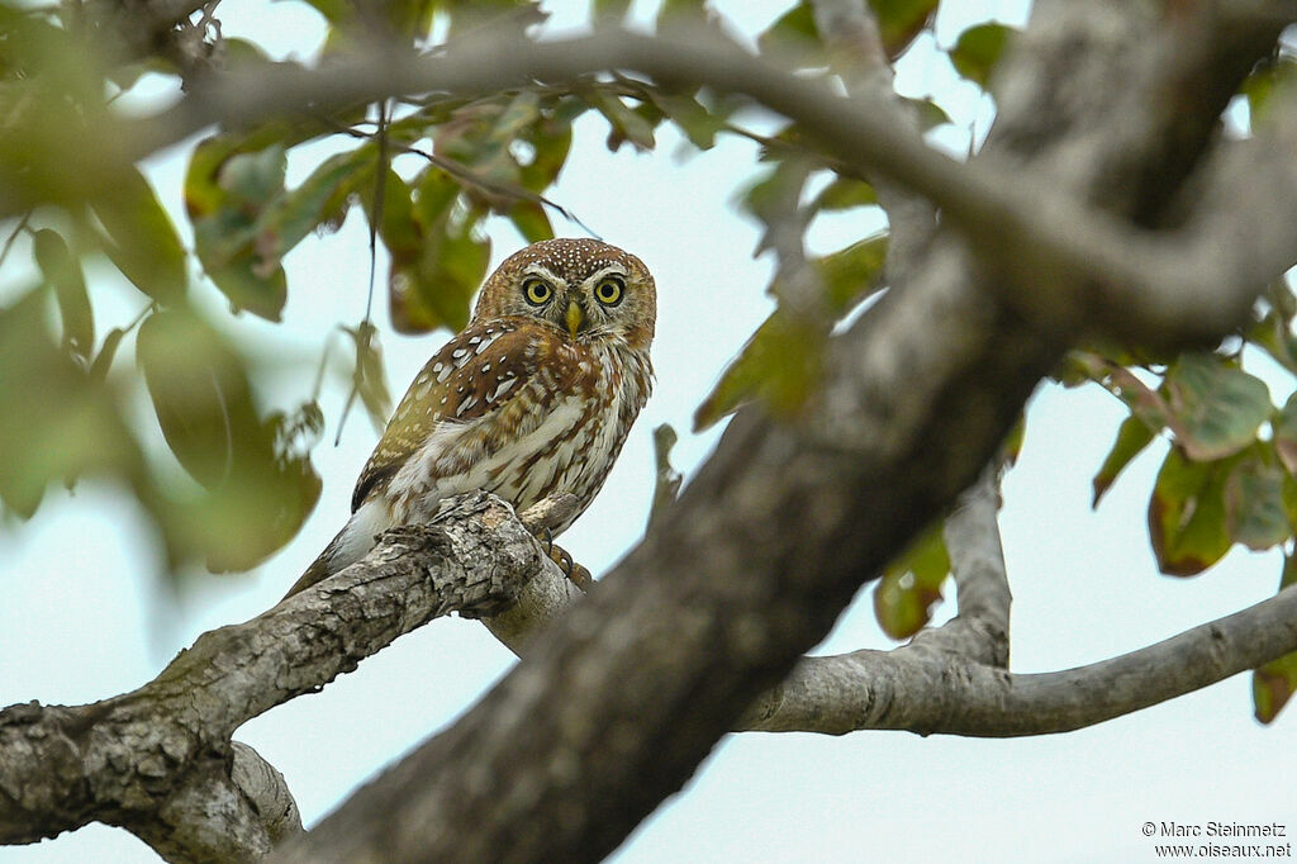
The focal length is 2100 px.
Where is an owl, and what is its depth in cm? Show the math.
Pixel: (517, 397)
Edges: (290, 594), (646, 270)
Span in pixels = sqrt((646 - 290)^2 + (594 - 270)^2) = 481 px
Actual span ≈ 16.5 cm
Distance = focal length * actual span / span in pixels = 2100 * 16.5 / 481 = 72.0 cm
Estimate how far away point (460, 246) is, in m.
0.637
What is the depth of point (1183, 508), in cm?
60.9
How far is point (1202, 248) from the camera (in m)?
0.356
